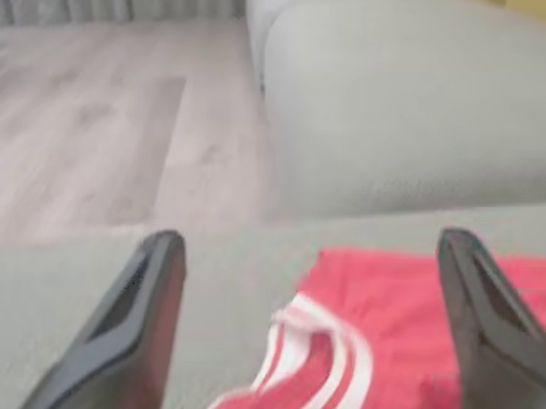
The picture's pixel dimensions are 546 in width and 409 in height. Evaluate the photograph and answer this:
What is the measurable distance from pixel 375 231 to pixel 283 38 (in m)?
0.946

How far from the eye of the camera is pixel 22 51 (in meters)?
2.874

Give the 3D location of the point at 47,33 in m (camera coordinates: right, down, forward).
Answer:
(-1.147, -0.876, 3.304)

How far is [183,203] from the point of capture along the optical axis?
134.6cm

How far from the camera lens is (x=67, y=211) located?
1.346 m

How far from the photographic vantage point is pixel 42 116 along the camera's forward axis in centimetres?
196.6

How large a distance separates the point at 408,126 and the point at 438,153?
2.40 inches

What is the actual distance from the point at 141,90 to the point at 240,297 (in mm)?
1938

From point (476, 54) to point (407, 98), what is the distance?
0.809 ft

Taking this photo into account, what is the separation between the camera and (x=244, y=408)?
0.225 metres

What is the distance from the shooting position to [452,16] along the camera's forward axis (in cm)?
124.5

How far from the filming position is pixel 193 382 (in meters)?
0.284

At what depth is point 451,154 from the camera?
61.6cm

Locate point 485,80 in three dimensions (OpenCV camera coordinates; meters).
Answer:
(0.262, -0.154, 0.772)

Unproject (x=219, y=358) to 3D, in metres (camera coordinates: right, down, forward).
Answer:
(-0.025, 0.072, 0.298)

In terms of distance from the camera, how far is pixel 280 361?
265 mm

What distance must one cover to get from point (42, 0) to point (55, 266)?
3.466 metres
